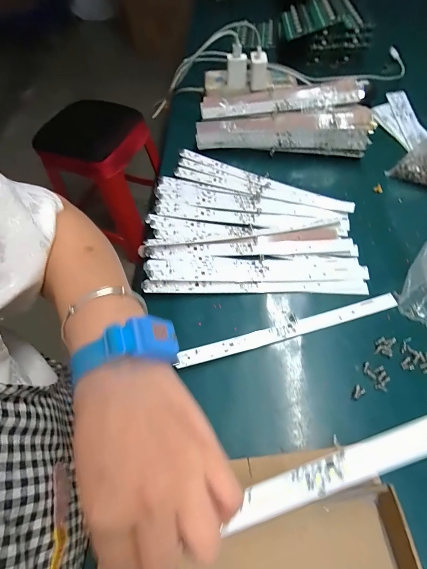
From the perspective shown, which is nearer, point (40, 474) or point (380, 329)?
point (40, 474)

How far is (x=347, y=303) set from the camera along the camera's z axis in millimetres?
396

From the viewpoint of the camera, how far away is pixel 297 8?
78.1 cm

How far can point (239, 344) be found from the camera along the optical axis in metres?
0.36

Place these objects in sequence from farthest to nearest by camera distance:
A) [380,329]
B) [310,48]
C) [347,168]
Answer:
[310,48], [347,168], [380,329]

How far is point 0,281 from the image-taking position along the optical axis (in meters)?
0.23

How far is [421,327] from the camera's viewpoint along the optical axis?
1.229 ft

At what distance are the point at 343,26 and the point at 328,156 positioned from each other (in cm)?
39.5

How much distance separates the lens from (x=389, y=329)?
1.226 ft

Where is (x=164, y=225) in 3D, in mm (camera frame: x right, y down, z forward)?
(-72, -87, 454)

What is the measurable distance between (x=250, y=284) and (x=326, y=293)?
0.327 ft

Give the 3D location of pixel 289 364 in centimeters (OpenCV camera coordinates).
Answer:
(8.6, 9.1, 35.3)

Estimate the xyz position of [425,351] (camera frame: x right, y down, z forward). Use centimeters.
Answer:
(24.4, 7.7, 35.6)

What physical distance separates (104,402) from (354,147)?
0.56 meters

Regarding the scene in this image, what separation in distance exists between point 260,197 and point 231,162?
4.50 inches

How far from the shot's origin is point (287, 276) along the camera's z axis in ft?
1.35

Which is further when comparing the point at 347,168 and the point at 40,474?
the point at 347,168

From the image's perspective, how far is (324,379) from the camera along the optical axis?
347 millimetres

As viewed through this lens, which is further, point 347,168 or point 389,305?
point 347,168

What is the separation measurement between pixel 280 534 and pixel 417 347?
247 millimetres

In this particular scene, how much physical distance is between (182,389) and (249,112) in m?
0.57

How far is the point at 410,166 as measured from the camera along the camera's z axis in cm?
51.0

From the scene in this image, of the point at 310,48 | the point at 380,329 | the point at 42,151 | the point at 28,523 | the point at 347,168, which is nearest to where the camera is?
the point at 28,523
